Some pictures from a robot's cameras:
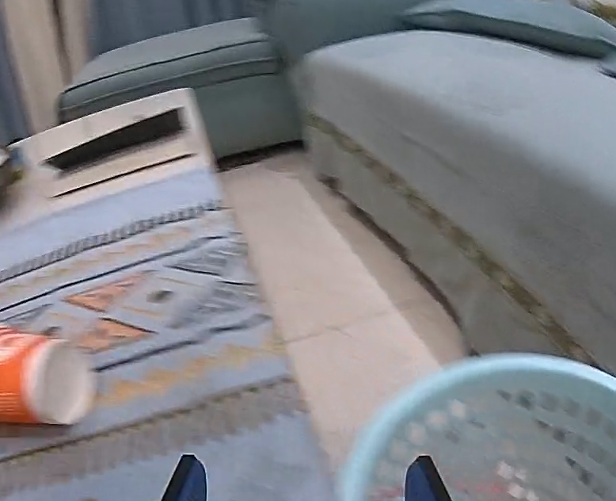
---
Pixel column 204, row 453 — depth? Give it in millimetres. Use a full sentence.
The distance between the lens and pixel column 204, row 453 is 241 mm.
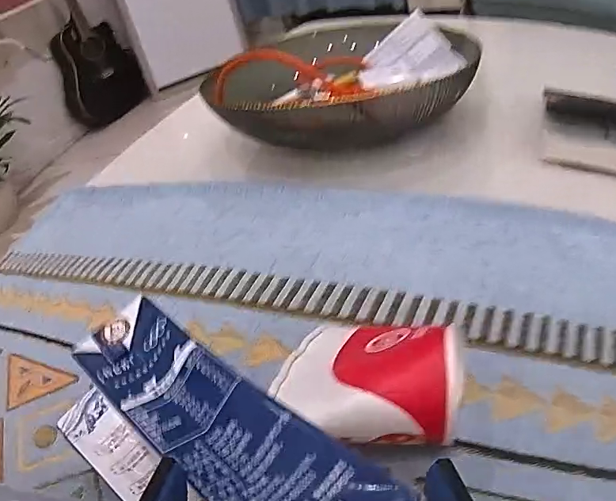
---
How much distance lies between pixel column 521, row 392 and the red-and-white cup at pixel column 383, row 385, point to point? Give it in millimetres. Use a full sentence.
Between pixel column 521, row 392 and the red-and-white cup at pixel column 383, row 385, the distance is 81 mm.
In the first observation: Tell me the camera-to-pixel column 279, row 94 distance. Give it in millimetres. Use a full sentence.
Relative to the camera, pixel column 279, row 94 sits at a depth of 1533 mm.
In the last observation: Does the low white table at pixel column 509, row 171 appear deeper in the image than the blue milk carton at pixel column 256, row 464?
yes
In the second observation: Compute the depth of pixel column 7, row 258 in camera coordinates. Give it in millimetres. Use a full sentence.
The distance from the camera to pixel column 7, row 258 is 435 mm.
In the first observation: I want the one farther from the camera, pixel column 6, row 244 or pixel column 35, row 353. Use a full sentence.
Of the two, pixel column 6, row 244 and pixel column 35, row 353, the farther is pixel column 6, row 244.
